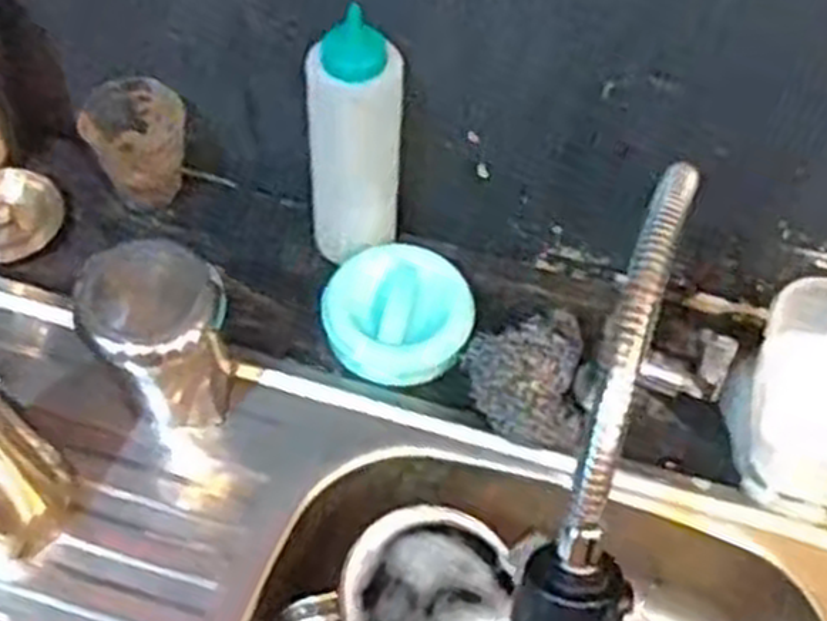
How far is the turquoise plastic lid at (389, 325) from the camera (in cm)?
76.2
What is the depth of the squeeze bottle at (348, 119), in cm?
72.1
